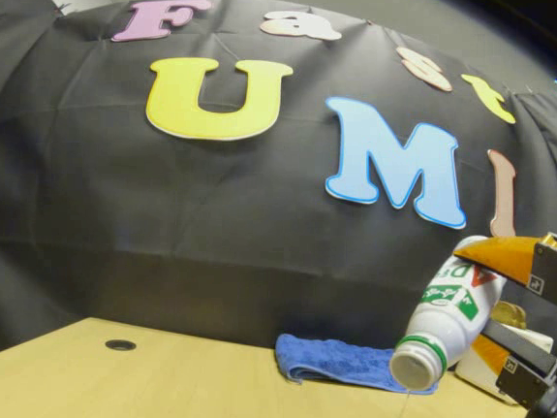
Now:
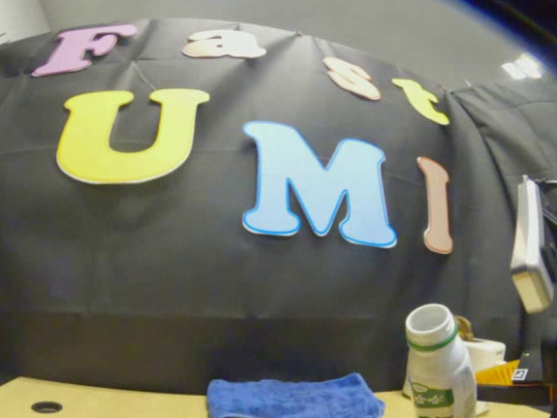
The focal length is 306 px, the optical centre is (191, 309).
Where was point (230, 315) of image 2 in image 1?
[307, 272]
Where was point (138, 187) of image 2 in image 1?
[226, 145]
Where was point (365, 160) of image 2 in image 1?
[440, 145]
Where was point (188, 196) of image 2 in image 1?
[273, 158]
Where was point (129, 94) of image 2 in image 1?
[214, 61]
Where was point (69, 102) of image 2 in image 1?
[155, 64]
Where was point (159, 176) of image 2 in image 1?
[248, 137]
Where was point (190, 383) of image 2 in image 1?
[262, 333]
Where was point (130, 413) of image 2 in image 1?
[202, 357]
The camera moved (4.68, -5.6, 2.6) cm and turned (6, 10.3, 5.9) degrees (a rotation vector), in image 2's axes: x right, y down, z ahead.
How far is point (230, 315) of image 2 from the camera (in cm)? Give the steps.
Match in image 1: (307, 272)
Lens distortion: too large to triangulate
Depth by eye ≈ 64.4 cm
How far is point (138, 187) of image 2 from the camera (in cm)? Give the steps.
Match in image 1: (226, 145)
Lens distortion: too large to triangulate
Depth by eye ≈ 63.6 cm
